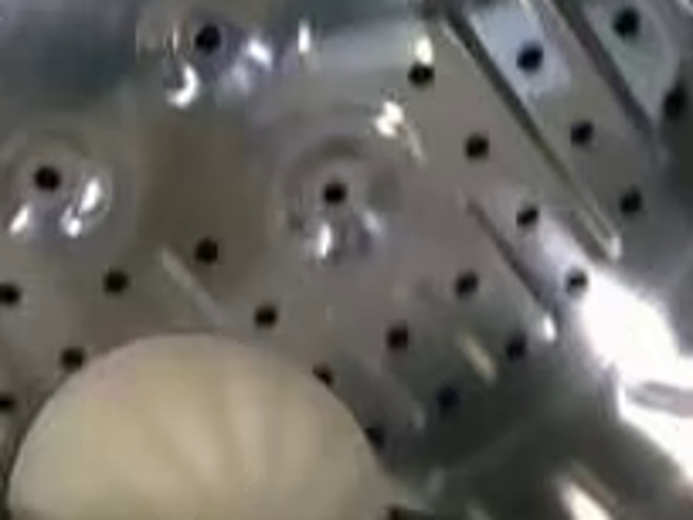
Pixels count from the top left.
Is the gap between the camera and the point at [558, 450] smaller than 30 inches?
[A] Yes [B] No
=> [A]
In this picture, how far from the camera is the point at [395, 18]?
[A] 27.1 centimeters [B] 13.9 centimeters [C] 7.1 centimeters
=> [A]
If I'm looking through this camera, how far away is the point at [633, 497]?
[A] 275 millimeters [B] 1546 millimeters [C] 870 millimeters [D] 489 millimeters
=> [A]
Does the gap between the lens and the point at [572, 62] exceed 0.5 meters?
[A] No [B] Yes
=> [A]
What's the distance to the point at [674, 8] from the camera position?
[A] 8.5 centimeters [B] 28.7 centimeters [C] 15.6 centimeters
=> [B]
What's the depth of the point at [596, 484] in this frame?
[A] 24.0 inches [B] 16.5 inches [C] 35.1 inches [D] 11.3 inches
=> [D]
